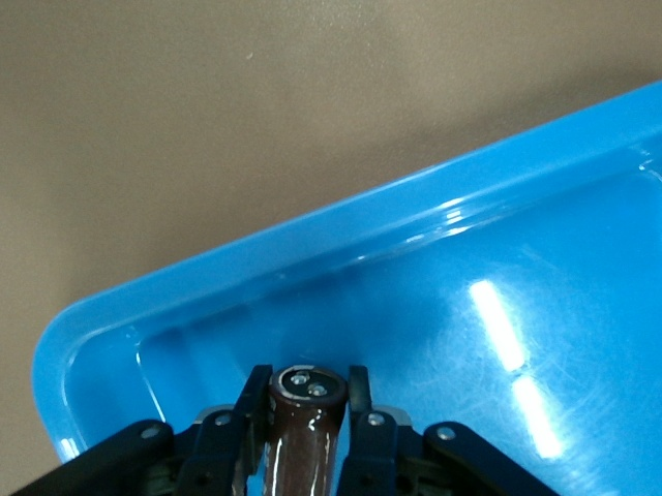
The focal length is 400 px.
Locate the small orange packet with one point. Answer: I can't see the small orange packet here.
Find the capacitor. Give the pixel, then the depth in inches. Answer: (x=302, y=435), 5.3 inches
